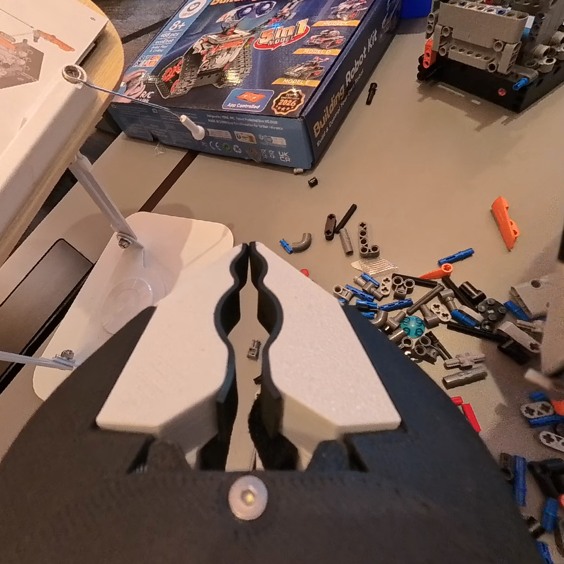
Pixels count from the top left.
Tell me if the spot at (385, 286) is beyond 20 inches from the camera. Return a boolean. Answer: false
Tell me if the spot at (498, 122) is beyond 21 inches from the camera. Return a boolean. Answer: false
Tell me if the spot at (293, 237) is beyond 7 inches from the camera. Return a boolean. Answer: true
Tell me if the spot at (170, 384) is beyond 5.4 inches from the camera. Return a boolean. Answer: false
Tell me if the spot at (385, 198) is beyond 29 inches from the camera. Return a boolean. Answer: false
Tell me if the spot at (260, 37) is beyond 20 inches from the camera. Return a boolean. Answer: false
